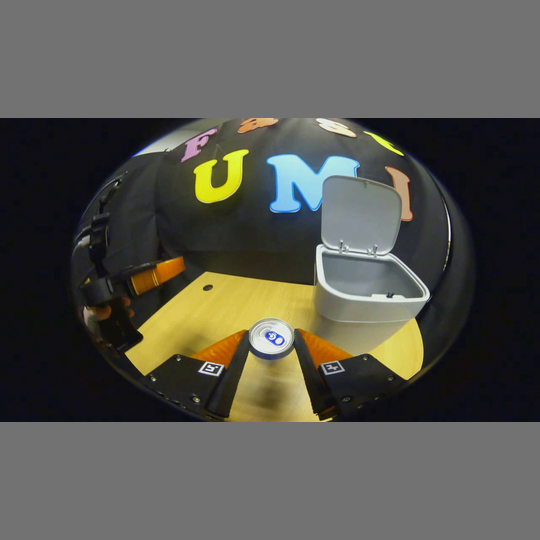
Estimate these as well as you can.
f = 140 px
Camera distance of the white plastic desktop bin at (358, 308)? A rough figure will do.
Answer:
It's 16 cm away.
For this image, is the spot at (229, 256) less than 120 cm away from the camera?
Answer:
yes
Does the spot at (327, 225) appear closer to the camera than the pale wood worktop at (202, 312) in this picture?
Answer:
yes
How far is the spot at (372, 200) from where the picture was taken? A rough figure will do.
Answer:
18 cm or so.
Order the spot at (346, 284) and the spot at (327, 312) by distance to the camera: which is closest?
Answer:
Going with the spot at (327, 312).
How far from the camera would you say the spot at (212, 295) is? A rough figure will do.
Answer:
58 cm.
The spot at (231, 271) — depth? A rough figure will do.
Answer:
68 cm, roughly.
